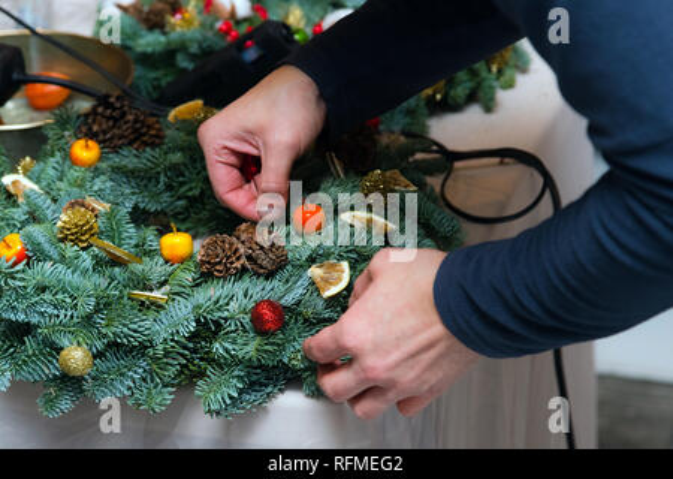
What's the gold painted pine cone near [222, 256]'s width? approx. 41 mm
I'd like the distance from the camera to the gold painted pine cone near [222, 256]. approx. 964 mm
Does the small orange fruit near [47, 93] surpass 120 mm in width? no
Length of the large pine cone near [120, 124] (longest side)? approx. 84 mm
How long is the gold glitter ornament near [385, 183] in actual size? approx. 49 mm
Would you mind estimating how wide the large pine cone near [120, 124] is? approx. 55 mm
